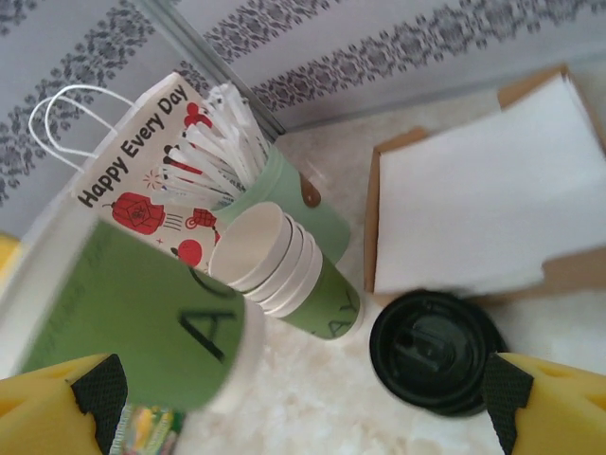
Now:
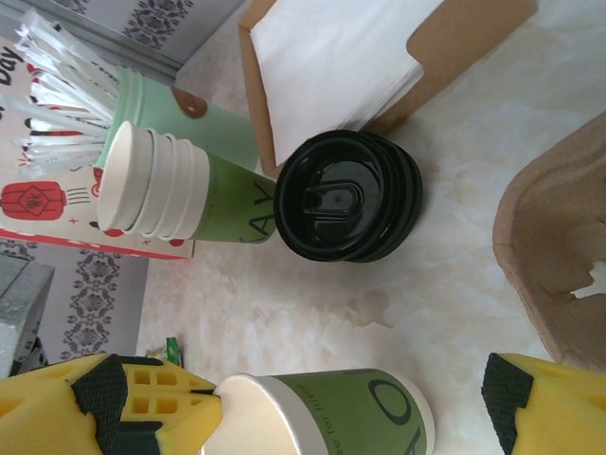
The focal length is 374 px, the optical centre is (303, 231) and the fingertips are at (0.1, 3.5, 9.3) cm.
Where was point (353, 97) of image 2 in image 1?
[470, 269]
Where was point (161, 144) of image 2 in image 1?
[295, 235]
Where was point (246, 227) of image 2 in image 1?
[324, 325]
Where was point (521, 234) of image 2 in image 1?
out of view
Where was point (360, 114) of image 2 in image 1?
[472, 285]
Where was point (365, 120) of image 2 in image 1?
[475, 293]
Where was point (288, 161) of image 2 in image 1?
[396, 300]
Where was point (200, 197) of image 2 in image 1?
[307, 289]
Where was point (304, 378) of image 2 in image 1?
out of view
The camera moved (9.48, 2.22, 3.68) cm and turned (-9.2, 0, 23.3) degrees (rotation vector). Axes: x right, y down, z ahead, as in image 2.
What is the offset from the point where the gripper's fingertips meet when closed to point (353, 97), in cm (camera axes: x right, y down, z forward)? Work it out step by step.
Same point in image 1: (470, 269)
Lens distortion: small
With the camera's turn undone = (470, 269) rotated by (9.2, 0, -23.3) degrees = (461, 140)
Shift in x = 461 - 353 = 108 px
Pixels from centre = 461 - 303 = 158 px
Depth = (focal length · move right - pixels from centre · move ahead) / shift = (374 · 9.48 - 158 · 3.68) / 108 = (3545.52 - 581.44) / 108 = 2964.08 / 108 = 27.4 cm
Right of the camera = (x - centre x) · depth / focal length = (353 - 303) · 27.4 / 374 = 3.7 cm
Down from the camera = (y - centre y) · depth / focal length = (97 - 231) · 27.4 / 374 = -9.8 cm
Offset = (right, down, depth) - fingertips = (3.7, -9.8, 27.4) - (0.1, 3.5, 9.3) = (3.6, -13.3, 18.1) cm
Between the fingers? no
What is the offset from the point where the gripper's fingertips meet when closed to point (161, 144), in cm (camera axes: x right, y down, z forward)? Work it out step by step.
Same point in image 1: (295, 235)
Lens distortion: small
With the camera's turn undone = (295, 235) rotated by (9.2, 0, -23.3) degrees = (285, 179)
Shift in x = 285 - 161 = 124 px
Pixels from centre = 285 - 303 = -18 px
Depth = (focal length · move right - pixels from centre · move ahead) / shift = (374 · 9.48 - (-18) · 3.68) / 124 = (3545.52 - (-66.24)) / 124 = 3611.76 / 124 = 29.1 cm
Right of the camera = (x - centre x) · depth / focal length = (161 - 303) · 29.1 / 374 = -11.0 cm
Down from the camera = (y - centre y) · depth / focal length = (144 - 231) · 29.1 / 374 = -6.8 cm
Offset = (right, down, depth) - fingertips = (-11.0, -6.8, 29.1) - (0.1, 3.5, 9.3) = (-11.1, -10.3, 19.8) cm
Between the fingers? no
